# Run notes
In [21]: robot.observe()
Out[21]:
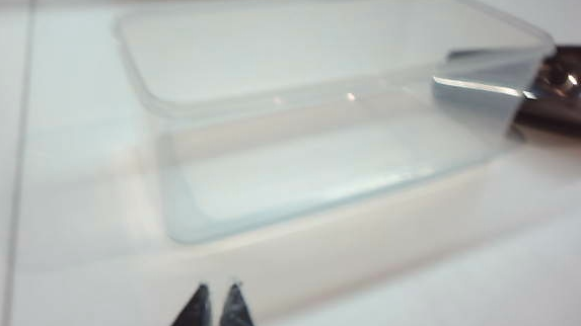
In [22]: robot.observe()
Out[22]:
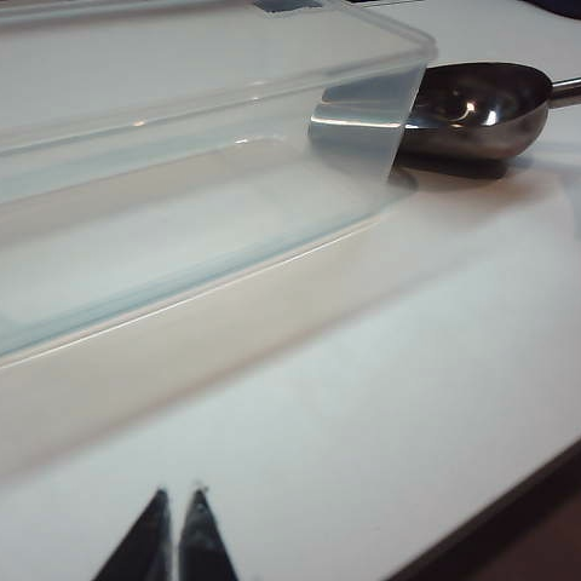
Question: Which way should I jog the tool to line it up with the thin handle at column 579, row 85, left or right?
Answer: right

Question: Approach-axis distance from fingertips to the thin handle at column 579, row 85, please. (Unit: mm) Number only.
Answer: 354

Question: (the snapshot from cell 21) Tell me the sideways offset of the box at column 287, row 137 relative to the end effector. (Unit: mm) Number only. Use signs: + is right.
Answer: 25

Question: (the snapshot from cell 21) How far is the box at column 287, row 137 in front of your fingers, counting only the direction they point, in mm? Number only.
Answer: 259

